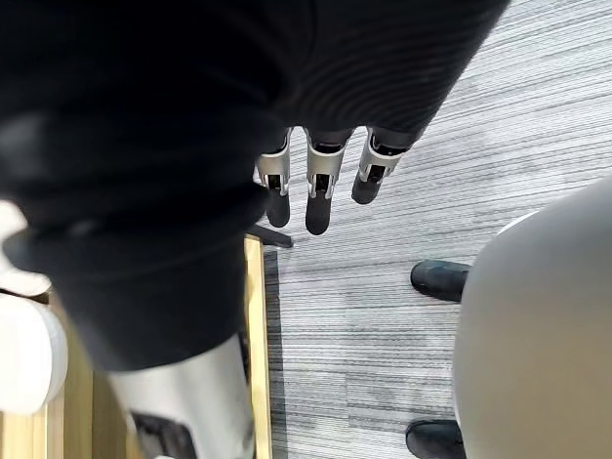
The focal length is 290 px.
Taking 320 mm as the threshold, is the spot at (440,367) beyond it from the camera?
Yes

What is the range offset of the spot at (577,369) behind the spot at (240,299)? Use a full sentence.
From the viewpoint, the spot at (577,369) is farther than the spot at (240,299) by approximately 37 mm.

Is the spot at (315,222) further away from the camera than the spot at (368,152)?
Yes

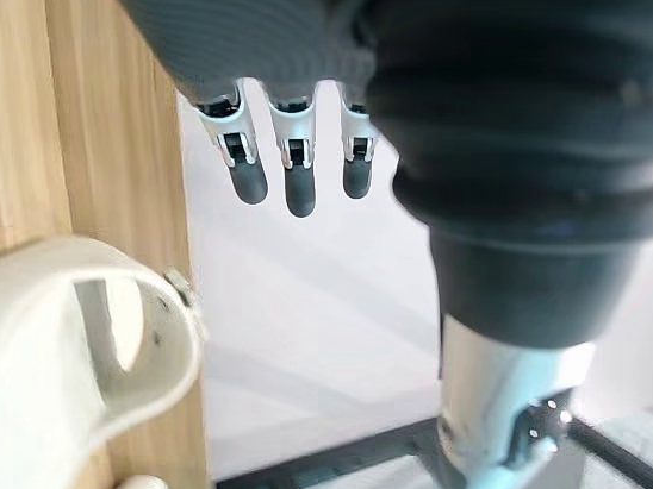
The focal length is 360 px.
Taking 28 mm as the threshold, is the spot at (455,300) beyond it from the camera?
Yes

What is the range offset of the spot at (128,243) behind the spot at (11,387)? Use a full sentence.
From the viewpoint, the spot at (128,243) is farther than the spot at (11,387) by approximately 142 mm.

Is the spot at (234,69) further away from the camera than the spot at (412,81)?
Yes

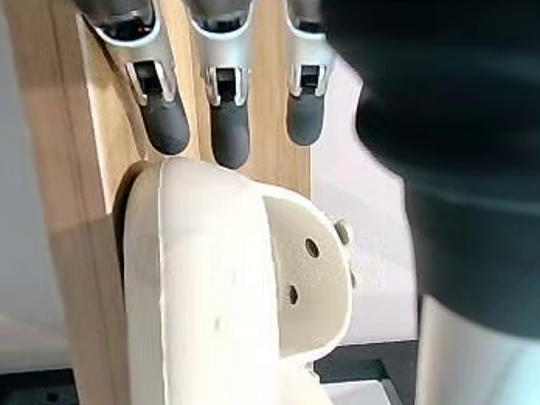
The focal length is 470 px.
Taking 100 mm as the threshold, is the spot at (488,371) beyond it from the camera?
No

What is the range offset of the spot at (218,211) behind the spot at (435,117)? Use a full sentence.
From the viewpoint, the spot at (218,211) is farther than the spot at (435,117) by approximately 58 mm.

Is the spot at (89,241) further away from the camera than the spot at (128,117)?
No

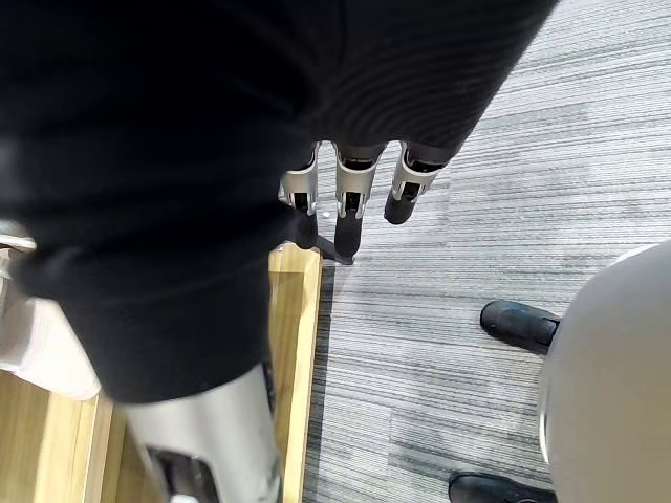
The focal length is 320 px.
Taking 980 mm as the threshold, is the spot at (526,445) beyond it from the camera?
No

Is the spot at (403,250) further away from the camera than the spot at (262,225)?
Yes

